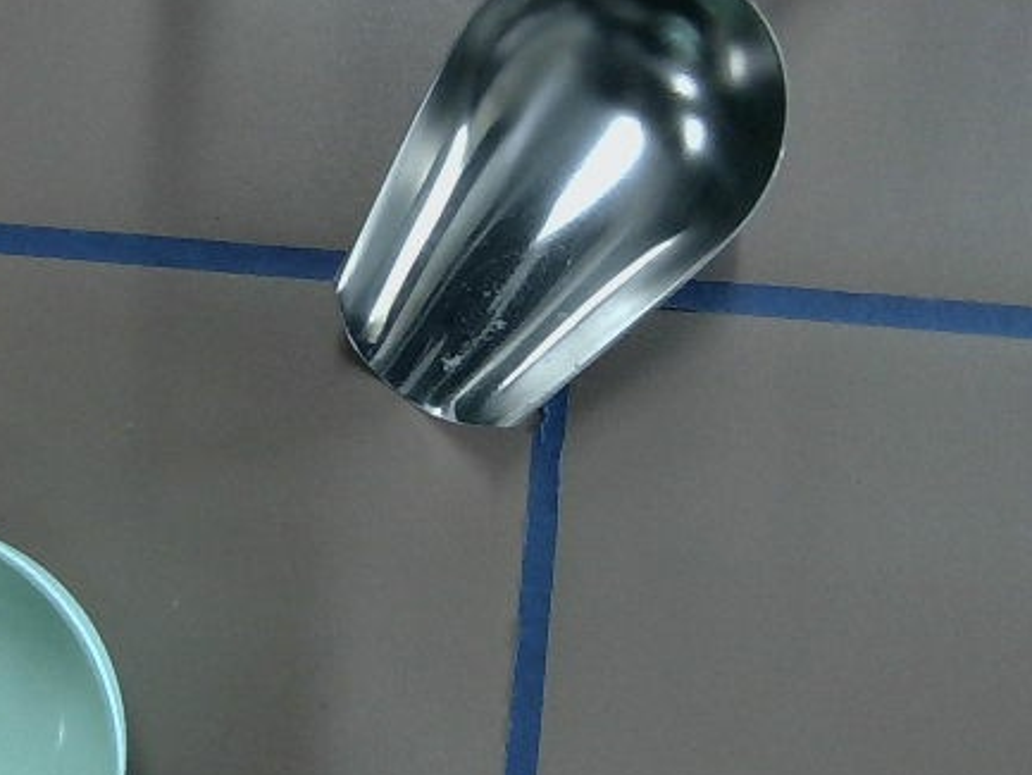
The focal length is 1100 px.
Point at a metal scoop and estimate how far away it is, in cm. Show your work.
Location: (568, 180)
Opposite edges: (479, 10), (775, 168)
Size in pixels = √((775 - 479)² + (168 - 10)²) = 336 px
Actual size ≈ 9.4 cm
Distance from the camera = focal length × actual size / size in pixels = 1100 × 9.4 / 336 = 30.8 cm
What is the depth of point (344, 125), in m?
0.354
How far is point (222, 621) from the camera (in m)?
0.350
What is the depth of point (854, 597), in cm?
33.9
